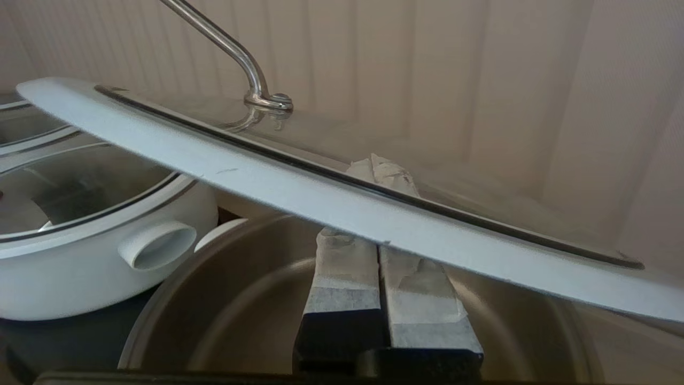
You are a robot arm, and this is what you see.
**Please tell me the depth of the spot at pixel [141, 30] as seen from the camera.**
about 0.703 metres

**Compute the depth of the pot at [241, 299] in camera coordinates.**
about 0.346 metres

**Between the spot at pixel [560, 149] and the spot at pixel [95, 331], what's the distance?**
about 0.538 metres

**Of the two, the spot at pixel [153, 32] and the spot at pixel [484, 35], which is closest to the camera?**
the spot at pixel [484, 35]

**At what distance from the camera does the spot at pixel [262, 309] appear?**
about 0.349 metres

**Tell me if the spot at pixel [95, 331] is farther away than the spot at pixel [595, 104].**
yes

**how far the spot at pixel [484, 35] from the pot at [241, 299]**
about 0.353 metres

